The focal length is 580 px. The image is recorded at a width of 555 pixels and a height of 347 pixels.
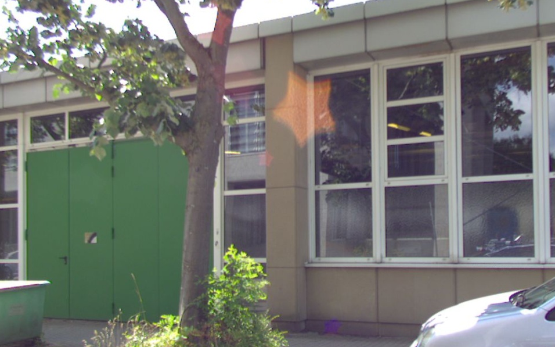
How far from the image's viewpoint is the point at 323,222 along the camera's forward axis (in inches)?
373

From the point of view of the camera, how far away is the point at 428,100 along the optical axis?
8773mm

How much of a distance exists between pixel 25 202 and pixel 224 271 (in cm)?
720

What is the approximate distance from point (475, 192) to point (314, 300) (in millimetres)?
2923

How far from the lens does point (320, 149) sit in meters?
9.85

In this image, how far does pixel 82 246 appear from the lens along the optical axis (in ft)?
37.6

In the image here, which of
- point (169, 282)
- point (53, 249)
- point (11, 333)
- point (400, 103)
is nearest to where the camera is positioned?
point (11, 333)

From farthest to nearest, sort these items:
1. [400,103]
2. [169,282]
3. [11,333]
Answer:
[169,282] > [400,103] > [11,333]

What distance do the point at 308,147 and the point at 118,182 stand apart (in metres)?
3.99

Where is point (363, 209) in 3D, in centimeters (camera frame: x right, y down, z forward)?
(134, 55, 904)

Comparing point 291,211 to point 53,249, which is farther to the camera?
point 53,249

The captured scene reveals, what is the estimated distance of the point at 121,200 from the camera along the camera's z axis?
11.1m

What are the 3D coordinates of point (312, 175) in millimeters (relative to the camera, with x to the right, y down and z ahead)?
(568, 41, 9473)

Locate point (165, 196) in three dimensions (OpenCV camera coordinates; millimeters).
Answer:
(-2035, 422, 10671)

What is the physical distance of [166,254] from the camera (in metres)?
10.6

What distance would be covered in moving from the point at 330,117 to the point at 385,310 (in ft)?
12.0

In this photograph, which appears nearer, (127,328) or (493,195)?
(493,195)

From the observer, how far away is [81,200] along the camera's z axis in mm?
11564

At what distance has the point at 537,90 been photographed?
26.6 feet

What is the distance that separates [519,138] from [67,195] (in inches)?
748

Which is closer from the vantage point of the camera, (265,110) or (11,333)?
(11,333)

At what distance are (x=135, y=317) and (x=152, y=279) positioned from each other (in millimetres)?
794

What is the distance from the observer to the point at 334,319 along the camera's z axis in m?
8.86
